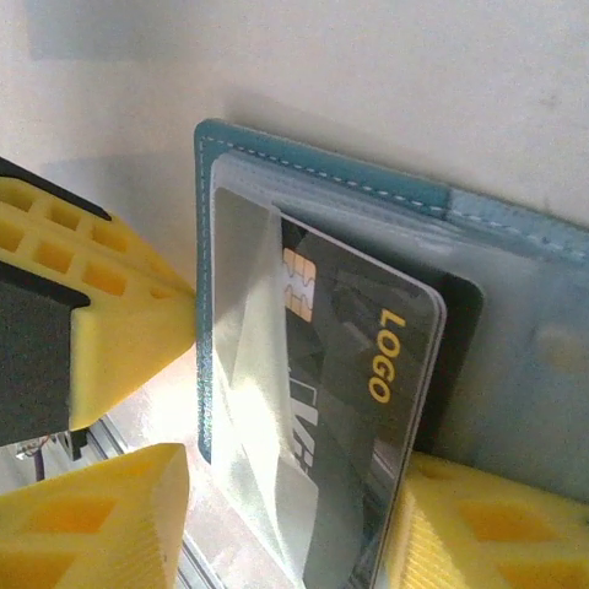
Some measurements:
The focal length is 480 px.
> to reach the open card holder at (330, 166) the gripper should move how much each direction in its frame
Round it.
1 cm to the right, 5 cm up, 2 cm forward.
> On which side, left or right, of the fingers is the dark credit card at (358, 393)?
Right.
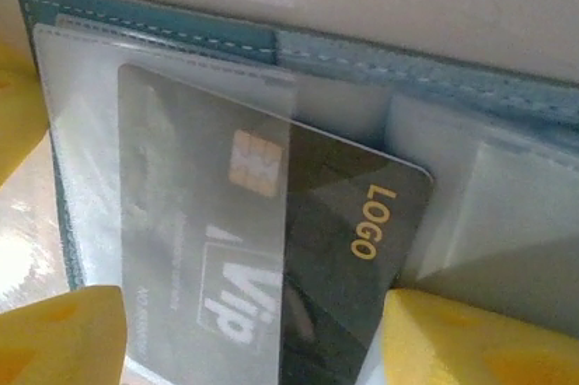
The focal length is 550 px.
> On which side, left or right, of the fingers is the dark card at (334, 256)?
Right.
